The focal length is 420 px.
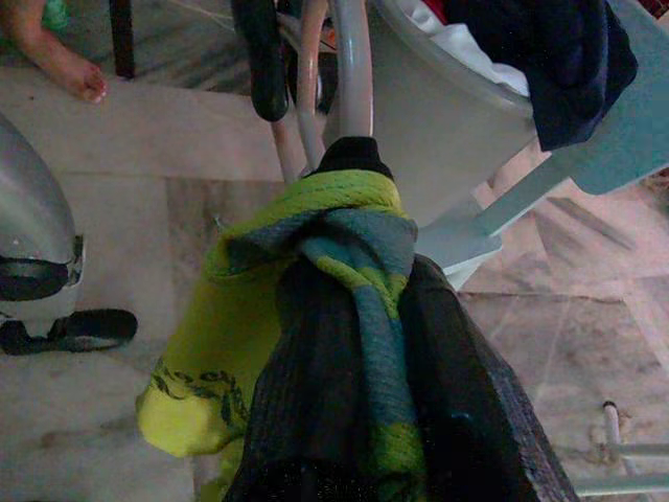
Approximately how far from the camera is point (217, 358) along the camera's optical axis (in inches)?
4.58

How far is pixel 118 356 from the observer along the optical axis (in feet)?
2.330

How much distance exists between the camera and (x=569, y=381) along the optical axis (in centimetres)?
101.8

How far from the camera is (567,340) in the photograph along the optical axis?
1.083 m

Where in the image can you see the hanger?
[351,73]

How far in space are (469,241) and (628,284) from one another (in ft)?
2.879

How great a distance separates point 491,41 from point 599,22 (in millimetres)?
98

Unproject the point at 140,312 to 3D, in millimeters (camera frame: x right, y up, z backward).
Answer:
(-349, -117, -758)

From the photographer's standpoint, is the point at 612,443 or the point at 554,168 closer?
the point at 554,168

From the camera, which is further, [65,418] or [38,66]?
[38,66]

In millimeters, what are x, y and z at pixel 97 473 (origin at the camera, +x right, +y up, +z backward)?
(-354, -338, -627)

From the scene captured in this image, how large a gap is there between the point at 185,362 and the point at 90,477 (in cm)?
66.7

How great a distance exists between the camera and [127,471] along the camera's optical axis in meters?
0.639

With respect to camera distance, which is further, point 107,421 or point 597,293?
point 597,293

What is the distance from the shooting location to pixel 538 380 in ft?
3.247

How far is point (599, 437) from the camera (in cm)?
97.0

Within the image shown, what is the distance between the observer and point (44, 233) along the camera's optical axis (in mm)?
378

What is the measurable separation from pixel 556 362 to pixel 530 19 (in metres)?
0.874
